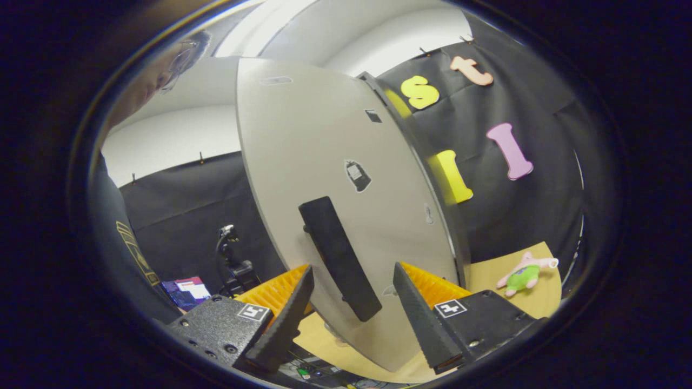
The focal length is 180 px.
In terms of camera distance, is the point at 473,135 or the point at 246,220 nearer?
the point at 473,135

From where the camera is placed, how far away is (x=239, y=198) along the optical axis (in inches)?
41.43

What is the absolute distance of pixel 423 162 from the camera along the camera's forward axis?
41.6 centimetres

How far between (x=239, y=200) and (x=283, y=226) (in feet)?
3.72

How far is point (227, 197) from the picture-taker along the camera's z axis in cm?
103.5

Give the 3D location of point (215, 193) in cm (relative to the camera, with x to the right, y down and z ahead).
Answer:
(-96.9, -4.2, 100.8)

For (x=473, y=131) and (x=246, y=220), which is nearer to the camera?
(x=473, y=131)

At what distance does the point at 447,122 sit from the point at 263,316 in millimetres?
1115

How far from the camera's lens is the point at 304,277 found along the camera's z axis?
0.422ft

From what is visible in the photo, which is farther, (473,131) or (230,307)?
(473,131)

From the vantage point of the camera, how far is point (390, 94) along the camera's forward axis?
46.6 centimetres

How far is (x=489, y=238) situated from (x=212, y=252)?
5.601ft

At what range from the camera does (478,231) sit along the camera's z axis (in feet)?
2.47

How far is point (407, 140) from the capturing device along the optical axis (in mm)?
428

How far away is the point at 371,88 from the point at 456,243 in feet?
1.92

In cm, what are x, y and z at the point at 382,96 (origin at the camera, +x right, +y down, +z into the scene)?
(10.4, -34.4, 42.7)

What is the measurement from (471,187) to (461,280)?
0.61 m

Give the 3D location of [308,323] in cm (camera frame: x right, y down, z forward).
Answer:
(-18.7, 67.4, 60.7)

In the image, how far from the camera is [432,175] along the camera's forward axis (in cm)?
40.8

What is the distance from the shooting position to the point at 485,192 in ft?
2.34

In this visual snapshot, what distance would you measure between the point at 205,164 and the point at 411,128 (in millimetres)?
1471

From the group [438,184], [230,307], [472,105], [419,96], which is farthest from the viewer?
[419,96]

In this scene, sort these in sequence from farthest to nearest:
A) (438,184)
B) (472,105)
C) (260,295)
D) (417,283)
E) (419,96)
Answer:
1. (419,96)
2. (472,105)
3. (438,184)
4. (417,283)
5. (260,295)
